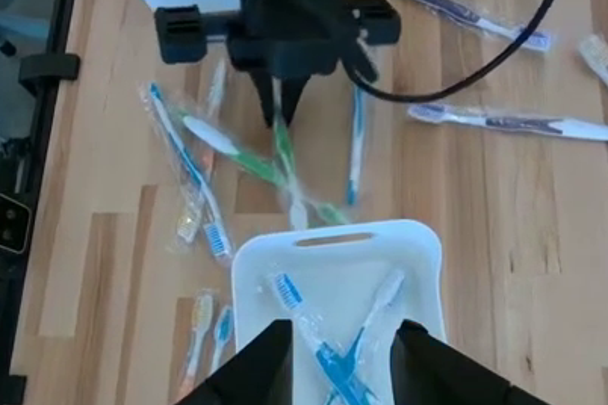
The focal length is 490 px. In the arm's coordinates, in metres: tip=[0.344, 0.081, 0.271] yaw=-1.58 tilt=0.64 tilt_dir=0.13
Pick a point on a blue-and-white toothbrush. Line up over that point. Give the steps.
Blue-and-white toothbrush: at (351, 390)
Where the gripper would land: (349, 380)
Error right in the picture ~ 0.002 m
Error up in the picture ~ -0.008 m
Picture right, in the arm's axes = (cos(yaw), sin(yaw)) = (cos(-1.58), sin(-1.58)) = (-0.009, -1.000)
Picture up, in the arm's axes = (-sin(yaw), cos(yaw)) = (1.000, -0.009)
Move = error right * picture right + error up * picture up = 0.002 * (-0.009, -1.000) + (-0.008) * (1.000, -0.009) = (-0.008, -0.002) m
Target = tip + move = (0.344, 0.081) + (-0.008, -0.002) = (0.336, 0.079) m
Length of the move = sqrt((-0.008)**2 + (-0.002)**2) = 0.008 m
Lined up before the move (within 0.02 m)? 0.008 < 0.02, so yes
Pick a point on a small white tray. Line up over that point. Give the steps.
Small white tray: at (338, 260)
Where the gripper would land: (349, 380)
Error right in the picture ~ -0.006 m
Error up in the picture ~ 0.089 m
Picture right, in the arm's axes = (cos(yaw), sin(yaw)) = (cos(-1.58), sin(-1.58)) = (-0.009, -1.000)
Picture up, in the arm's axes = (-sin(yaw), cos(yaw)) = (1.000, -0.009)
Move = error right * picture right + error up * picture up = -0.006 * (-0.009, -1.000) + 0.089 * (1.000, -0.009) = (0.089, 0.005) m
Target = tip + move = (0.344, 0.081) + (0.089, 0.005) = (0.433, 0.086) m
Length of the move = sqrt(0.089**2 + 0.005**2) = 0.089 m
Lined up before the move (within 0.02 m)? 0.089 >= 0.02, so no
